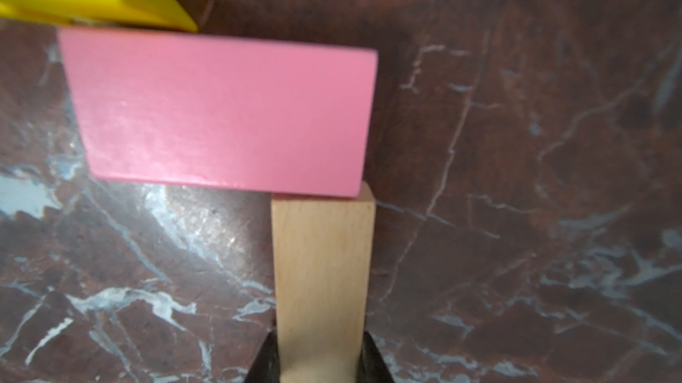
[request] What is the fingertip distance to the pink block seen at (207, 111)?
[reply] 8.0 cm
